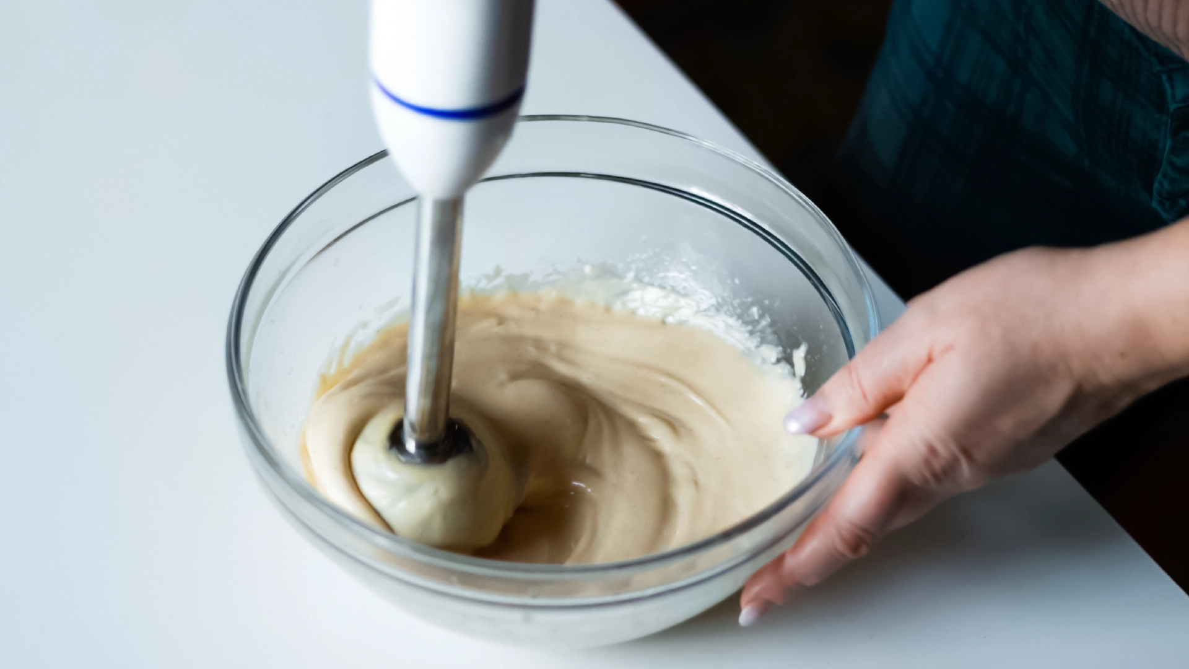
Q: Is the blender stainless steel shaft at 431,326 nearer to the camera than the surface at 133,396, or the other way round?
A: The blender stainless steel shaft at 431,326.
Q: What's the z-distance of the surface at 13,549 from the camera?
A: 49.2 centimeters.
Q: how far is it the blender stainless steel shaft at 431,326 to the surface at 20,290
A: 21.9 centimeters.
